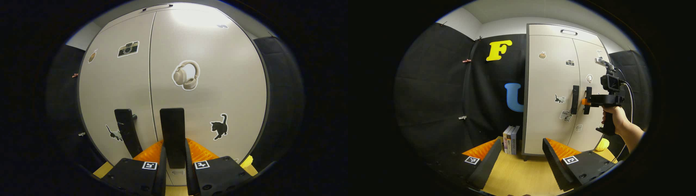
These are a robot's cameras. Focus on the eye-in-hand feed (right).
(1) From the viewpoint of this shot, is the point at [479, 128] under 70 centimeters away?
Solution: no
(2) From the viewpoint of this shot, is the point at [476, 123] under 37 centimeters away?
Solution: no
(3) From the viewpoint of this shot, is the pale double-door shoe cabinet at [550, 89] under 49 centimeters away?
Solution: yes
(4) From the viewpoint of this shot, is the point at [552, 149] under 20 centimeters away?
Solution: yes
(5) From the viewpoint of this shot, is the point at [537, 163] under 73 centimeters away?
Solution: yes
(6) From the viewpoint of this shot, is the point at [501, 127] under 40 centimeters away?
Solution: no
